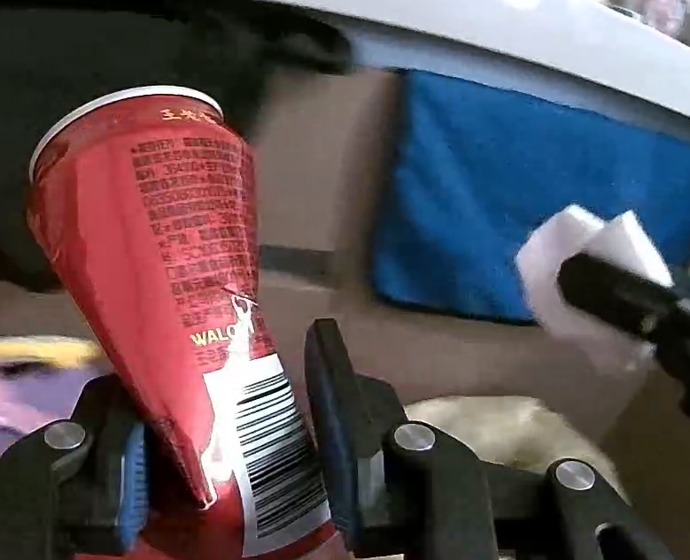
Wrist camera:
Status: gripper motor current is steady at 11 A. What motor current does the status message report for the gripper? The status message reports a gripper motor current of 11 A.
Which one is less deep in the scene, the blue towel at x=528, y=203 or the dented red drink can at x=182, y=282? The dented red drink can.
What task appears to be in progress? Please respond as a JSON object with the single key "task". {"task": "picking up and holding items with grippers, possibly to clear them away"}
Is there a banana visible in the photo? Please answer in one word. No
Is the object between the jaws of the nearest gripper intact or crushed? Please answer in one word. Crushed
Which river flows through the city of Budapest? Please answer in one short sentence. The Danube flows through Budapest.
